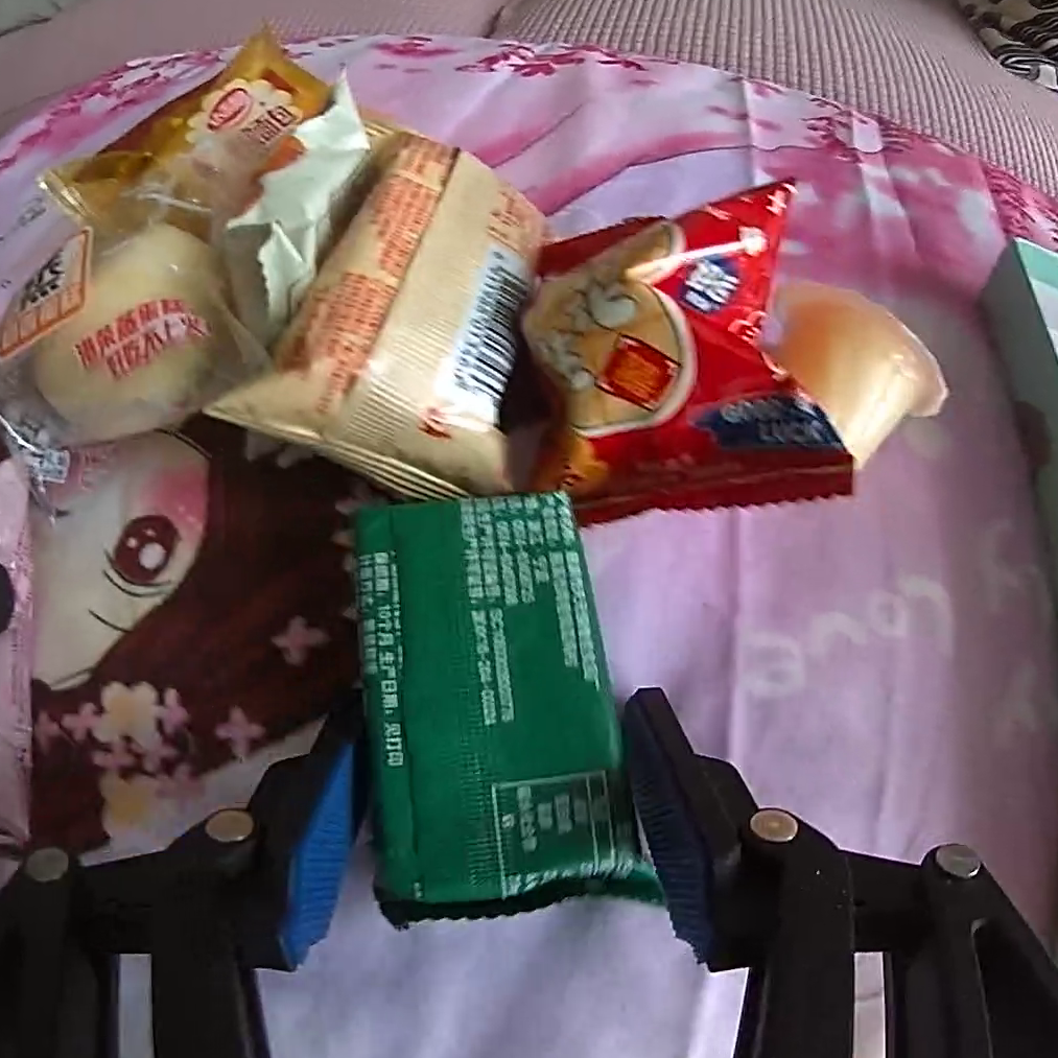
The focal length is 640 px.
The scene depth at the green pack is 99mm.
In reality, the green pack is 39mm wide.
